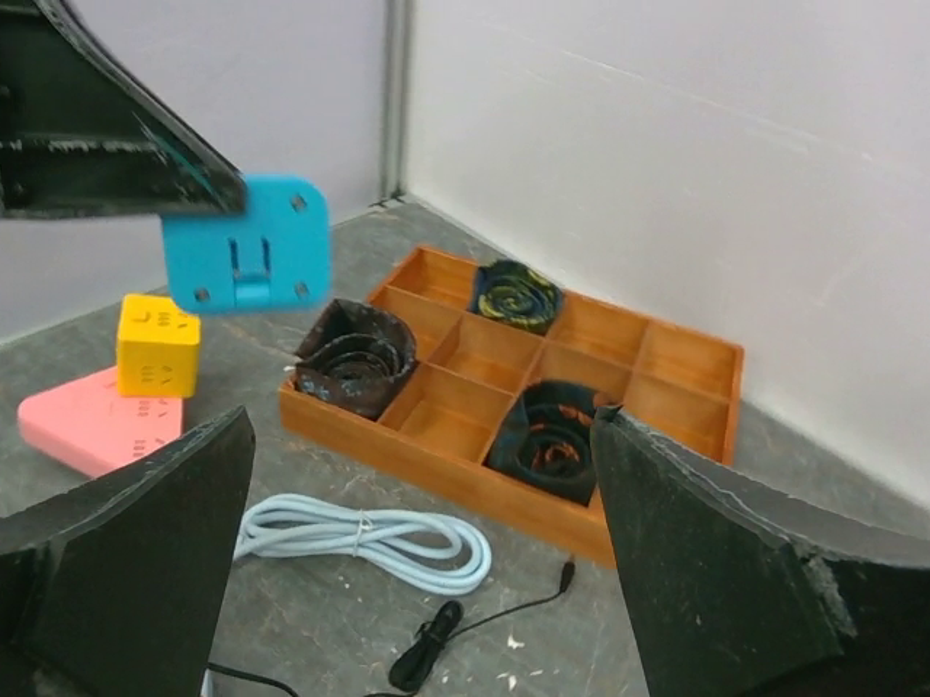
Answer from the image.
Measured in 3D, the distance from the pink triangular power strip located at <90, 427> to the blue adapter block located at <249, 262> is 0.299 metres.
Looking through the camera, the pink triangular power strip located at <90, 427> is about 0.469 metres away.
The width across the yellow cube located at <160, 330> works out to 0.058 metres.
